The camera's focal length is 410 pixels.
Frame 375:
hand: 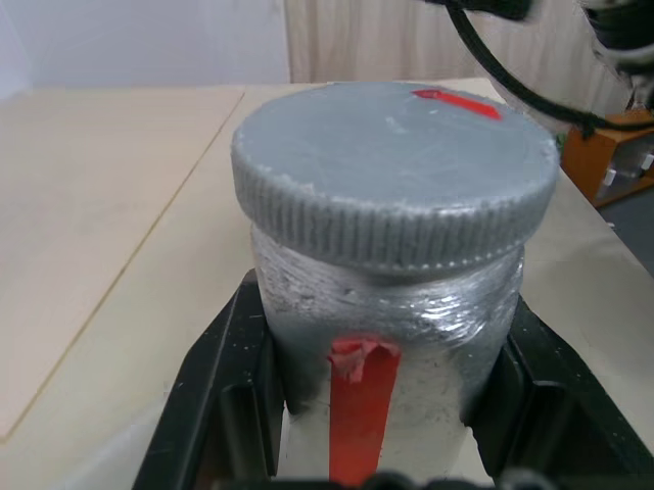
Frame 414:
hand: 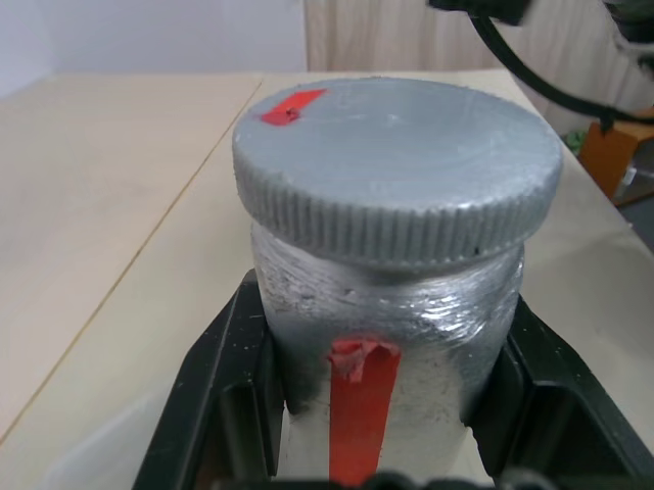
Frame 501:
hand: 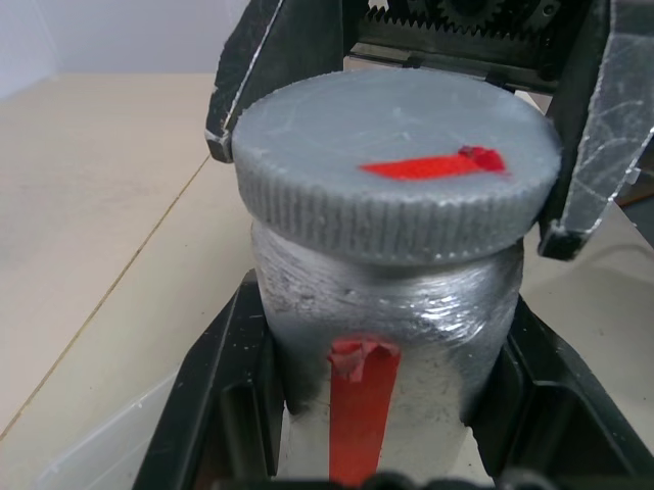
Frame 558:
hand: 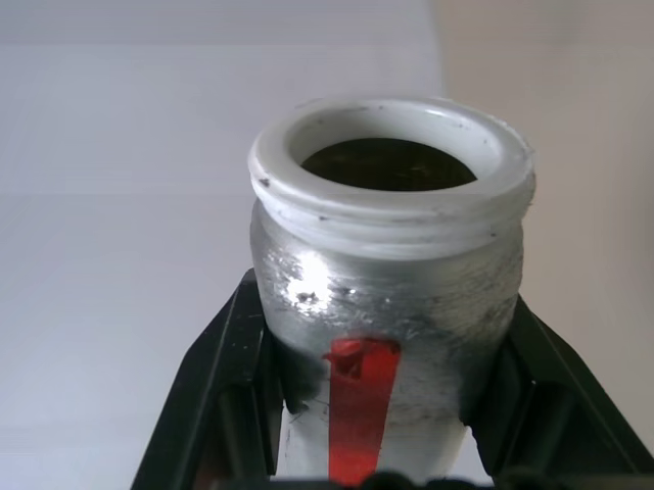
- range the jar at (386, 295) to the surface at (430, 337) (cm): 1.0
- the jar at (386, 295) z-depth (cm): 5.6
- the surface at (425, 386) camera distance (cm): 6.4
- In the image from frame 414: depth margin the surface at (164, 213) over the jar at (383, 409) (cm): 30.0
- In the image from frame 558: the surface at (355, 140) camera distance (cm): 6.8
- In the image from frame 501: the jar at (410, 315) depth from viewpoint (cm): 5.4
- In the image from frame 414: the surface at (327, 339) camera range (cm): 5.9
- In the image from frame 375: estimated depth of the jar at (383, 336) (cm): 5.7
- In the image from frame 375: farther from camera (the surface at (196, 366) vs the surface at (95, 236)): surface at (95, 236)
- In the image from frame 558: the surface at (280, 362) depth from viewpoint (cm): 7.2
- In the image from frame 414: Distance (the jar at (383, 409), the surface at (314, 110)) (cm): 5.0
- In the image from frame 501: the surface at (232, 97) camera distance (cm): 6.2
